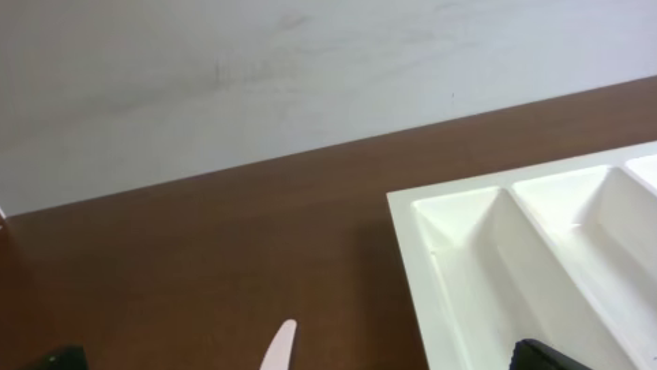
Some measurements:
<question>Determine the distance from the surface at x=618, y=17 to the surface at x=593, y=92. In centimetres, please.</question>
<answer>~8.7 centimetres</answer>
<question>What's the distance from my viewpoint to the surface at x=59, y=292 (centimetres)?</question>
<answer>~43.9 centimetres</answer>
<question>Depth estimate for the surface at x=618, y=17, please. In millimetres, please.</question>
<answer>~550 millimetres</answer>
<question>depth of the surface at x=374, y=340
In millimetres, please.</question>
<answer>~307 millimetres</answer>
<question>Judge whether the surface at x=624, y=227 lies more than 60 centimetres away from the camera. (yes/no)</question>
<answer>No</answer>
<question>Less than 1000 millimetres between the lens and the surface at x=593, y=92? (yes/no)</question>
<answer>Yes</answer>
